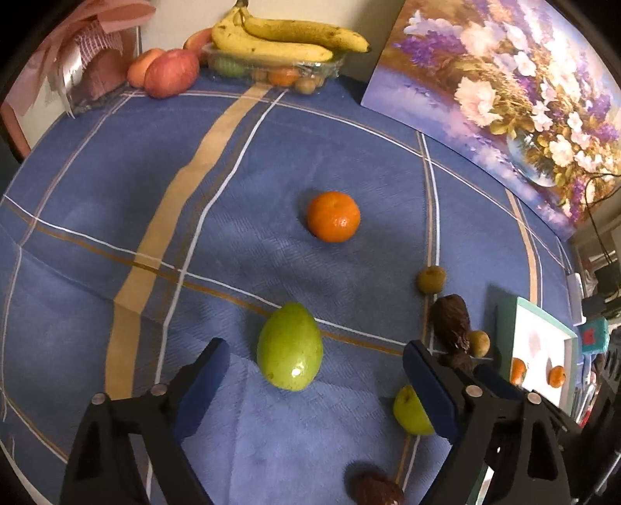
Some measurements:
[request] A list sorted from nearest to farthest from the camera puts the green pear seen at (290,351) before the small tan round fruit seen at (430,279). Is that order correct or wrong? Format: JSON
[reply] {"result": "correct"}
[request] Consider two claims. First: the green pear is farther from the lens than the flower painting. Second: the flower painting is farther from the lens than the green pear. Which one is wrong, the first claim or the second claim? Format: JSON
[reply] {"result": "the first claim"}
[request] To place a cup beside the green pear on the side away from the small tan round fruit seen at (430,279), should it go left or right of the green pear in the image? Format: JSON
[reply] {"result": "left"}
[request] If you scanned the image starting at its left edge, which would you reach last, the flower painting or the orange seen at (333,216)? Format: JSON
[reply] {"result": "the flower painting"}
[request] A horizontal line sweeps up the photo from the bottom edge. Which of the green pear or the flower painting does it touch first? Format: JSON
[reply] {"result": "the green pear"}
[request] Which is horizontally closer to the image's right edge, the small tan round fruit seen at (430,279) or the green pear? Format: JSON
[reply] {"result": "the small tan round fruit"}
